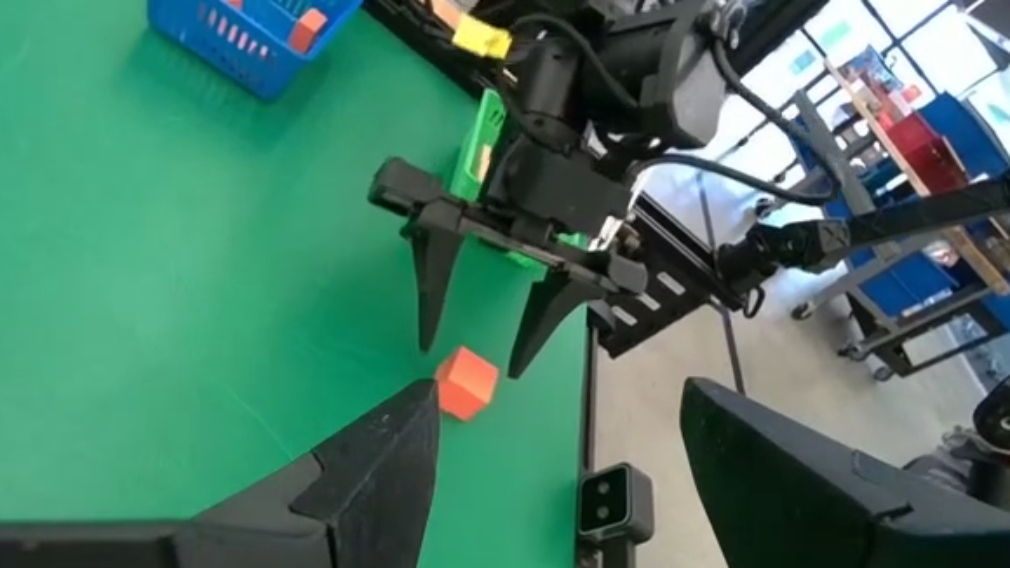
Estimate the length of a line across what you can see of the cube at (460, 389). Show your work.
Physical span ≈ 4.2 cm
Opposite edges: (446, 414), (481, 357)
Span in the image = √((481 - 446)² + (414 - 357)²) = 67 px
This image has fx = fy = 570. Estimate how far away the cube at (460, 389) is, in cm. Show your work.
Distance from the camera = focal length · physical span / span in the image = 570 · 4.2 / 67 = 35.7 cm
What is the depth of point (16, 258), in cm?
25.3
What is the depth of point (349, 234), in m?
0.39
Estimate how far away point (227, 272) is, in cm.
31.7
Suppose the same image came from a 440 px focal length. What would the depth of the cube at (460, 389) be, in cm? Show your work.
Distance from the camera = focal length · physical span / span in the image = 440 · 4.2 / 67 = 27.6 cm
